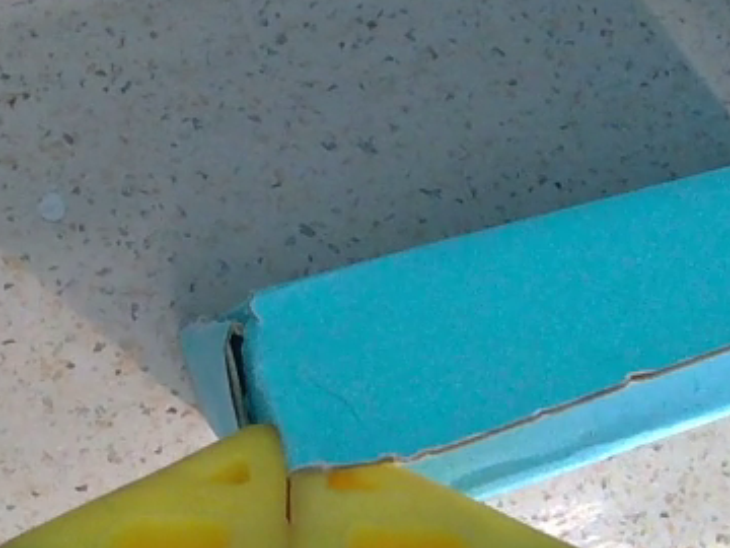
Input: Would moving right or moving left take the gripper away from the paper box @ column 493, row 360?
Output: left
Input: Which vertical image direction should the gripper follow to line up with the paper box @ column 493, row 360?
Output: up
